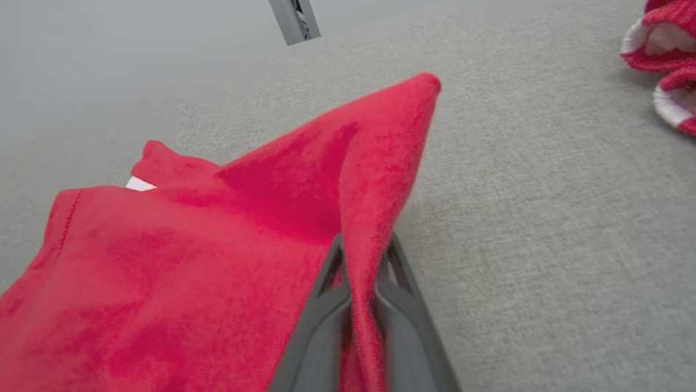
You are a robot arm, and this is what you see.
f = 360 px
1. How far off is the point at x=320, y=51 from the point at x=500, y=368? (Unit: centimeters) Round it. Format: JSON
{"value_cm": 30}
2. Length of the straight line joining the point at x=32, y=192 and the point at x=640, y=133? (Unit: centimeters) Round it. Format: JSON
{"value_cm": 42}
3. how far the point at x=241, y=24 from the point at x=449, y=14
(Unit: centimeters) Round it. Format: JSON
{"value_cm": 45}
